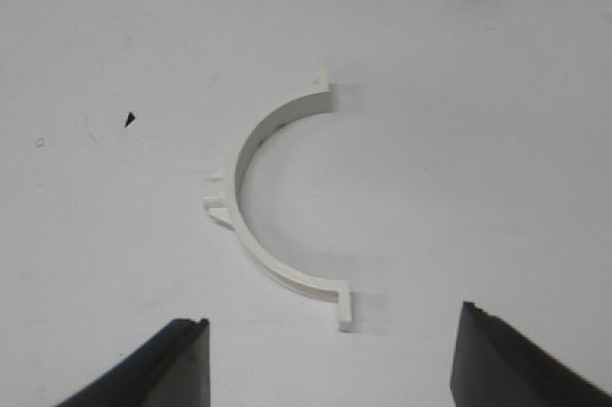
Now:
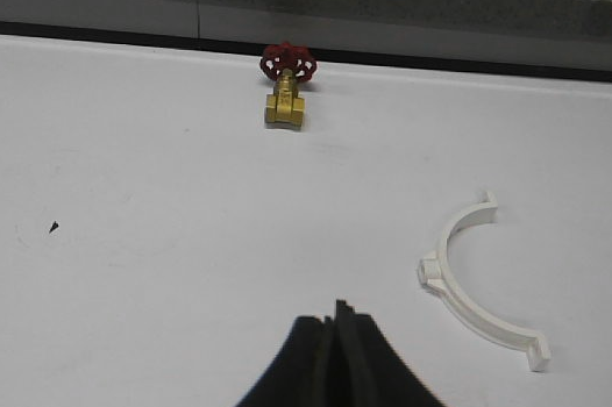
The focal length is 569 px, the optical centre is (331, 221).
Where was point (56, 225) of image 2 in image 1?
[132, 116]
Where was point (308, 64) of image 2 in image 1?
out of view
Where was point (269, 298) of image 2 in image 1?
[391, 219]
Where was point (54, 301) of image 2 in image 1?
[135, 217]
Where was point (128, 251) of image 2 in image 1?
[218, 153]
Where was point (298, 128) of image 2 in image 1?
out of view
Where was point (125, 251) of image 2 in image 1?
[214, 153]
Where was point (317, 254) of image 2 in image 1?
[453, 159]
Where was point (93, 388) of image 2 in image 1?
hidden
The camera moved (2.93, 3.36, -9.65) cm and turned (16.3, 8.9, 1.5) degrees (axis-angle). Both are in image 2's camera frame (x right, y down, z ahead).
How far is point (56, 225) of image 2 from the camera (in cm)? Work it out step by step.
In image 1: (132, 116)
Lens distortion: small
Without the rotation = (132, 116) rotated by (-16.3, -8.9, -1.5) degrees = (28, 285)
Disparity in y = 285 - 225 = 60 px
Pixels from centre = 285 - 221 = 64 px
Depth = (focal length * move down - pixels from centre * move ahead) / disparity = (569 * 3.36 - 64 * (-9.65)) / 60 = (1911.84 - (-617.6)) / 60 = 2529.44 / 60 = 42.2 cm
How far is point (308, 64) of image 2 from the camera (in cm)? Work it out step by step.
In image 1: out of view, so can't triangulate
Estimated depth ~ 53.6 cm
